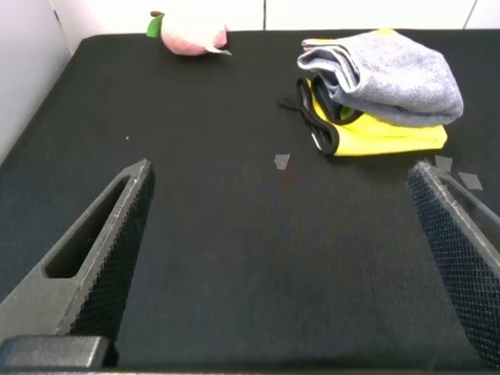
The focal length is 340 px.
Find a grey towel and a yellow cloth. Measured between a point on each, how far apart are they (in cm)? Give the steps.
Grey towel: pixel (387, 76), depth ≈ 39.7 cm
Yellow cloth: pixel (370, 137), depth ≈ 42.3 cm
Difference across the image ≈ 6.9 cm
Depth difference = 42.3 - 39.7 = 2.6 cm
Total distance = √(difference across the image² + depth difference²) = √(6.9² + 2.6²) = 7.4 cm
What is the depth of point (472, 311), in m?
0.085
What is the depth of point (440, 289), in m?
0.317
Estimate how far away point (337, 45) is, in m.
0.439
